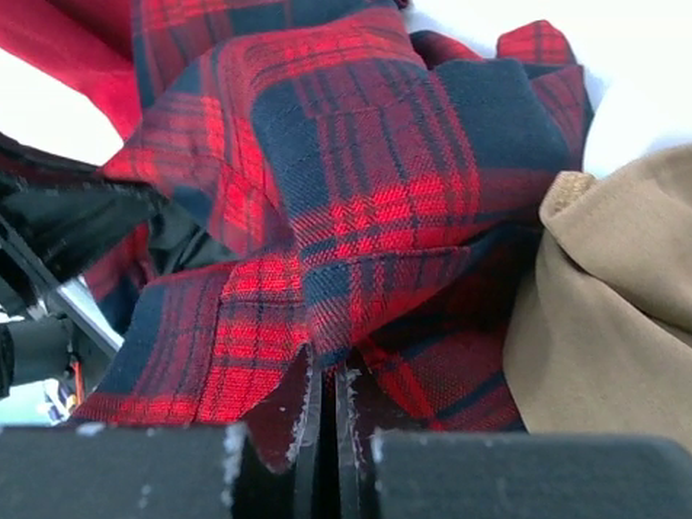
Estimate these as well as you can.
* **the plaid located at (343,151) distance to camera (centimeters):** 15
* **point-to-point distance the plaid located at (343,151)–the spot at (666,415) (centimeters):** 10
* **the spot at (476,140) distance from lens (centimeters):** 15
* **the spot at (82,343) depth (from camera) (centimeters):** 56
* **depth of the spot at (666,415) (centimeters):** 12
* **closer one (the spot at (601,83), the spot at (686,362)):** spot at (686,362)
* **farther target (the spot at (51,322), the spot at (663,163)):** spot at (51,322)
